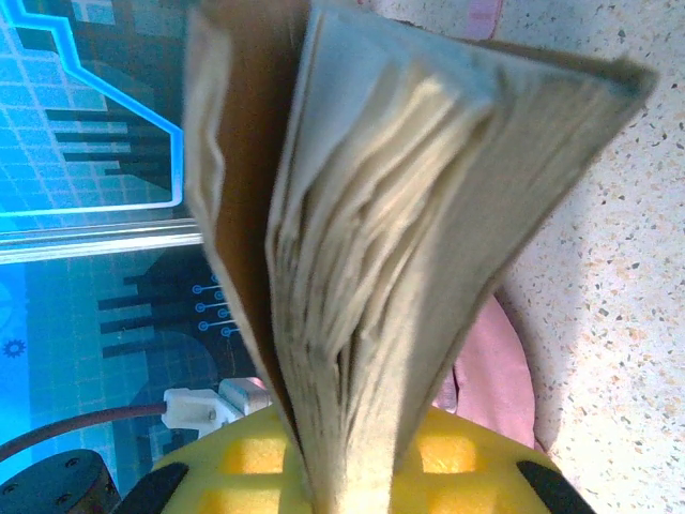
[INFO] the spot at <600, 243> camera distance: 19.9 centimetres.
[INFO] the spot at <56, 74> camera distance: 45.3 centimetres.
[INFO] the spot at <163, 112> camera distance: 54.5 centimetres.
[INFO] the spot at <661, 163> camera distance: 17.1 centimetres.
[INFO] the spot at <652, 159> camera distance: 17.4 centimetres.
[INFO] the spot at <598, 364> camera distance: 20.7 centimetres.
